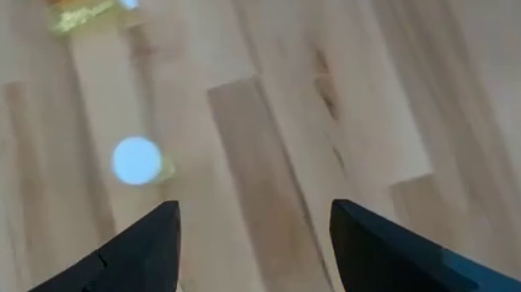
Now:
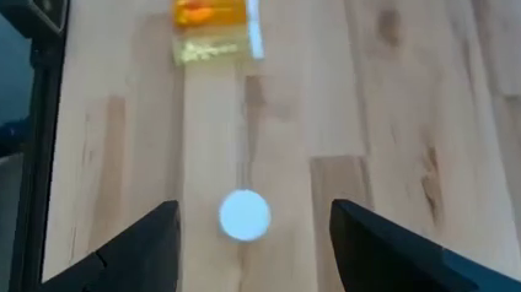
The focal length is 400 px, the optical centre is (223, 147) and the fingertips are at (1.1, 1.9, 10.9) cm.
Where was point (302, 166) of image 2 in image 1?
[201, 100]
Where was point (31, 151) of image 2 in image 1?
out of view
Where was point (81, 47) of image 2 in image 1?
out of view
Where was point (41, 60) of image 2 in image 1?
out of view
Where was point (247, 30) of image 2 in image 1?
out of view
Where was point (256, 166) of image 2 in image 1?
[157, 112]
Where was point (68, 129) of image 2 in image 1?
out of view
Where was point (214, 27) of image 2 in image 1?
out of view
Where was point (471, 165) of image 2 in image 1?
[358, 56]
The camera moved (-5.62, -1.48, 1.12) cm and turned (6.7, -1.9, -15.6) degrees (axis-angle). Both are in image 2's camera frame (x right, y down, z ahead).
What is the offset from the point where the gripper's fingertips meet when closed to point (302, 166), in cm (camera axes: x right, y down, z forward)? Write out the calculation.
In image 1: (201, 100)
Lens distortion: small
With the camera's turn undone = (201, 100) rotated by (-6.7, 1.9, 15.6) degrees = (221, 144)
Shift in x = 221 - 302 = -81 px
Pixels from centre = 221 - 223 = -2 px
Depth = (focal length × move right - pixels from centre × move ahead) / shift = (400 × (-5.62) - (-2) × 1.12) / (-81) = (-2248 - (-2.24)) / (-81) = -2245.76 / (-81) = 27.7 cm
Right of the camera = (x - centre x) × depth / focal length = (302 - 223) × 27.7 / 400 = 5.5 cm
Down from the camera = (y - centre y) × depth / focal length = (166 - 147) × 27.7 / 400 = 1.3 cm
Offset = (right, down, depth) - fingertips = (5.5, 1.3, 27.7) - (1.1, 1.9, 10.9) = (4.4, -0.6, 16.8) cm
Between the fingers? no
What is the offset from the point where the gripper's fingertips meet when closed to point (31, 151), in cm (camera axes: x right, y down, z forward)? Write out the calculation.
In image 1: out of view, so can't triangulate
Depth by eye ≈ 29.0 cm
Right of the camera ≈ -14.1 cm
Down from the camera ≈ 0.3 cm
Offset = (right, down, depth) - fingertips = (-14.1, 0.3, 29.0) - (1.1, 1.9, 10.9) = (-15.2, -1.6, 18.1) cm
Between the fingers? no
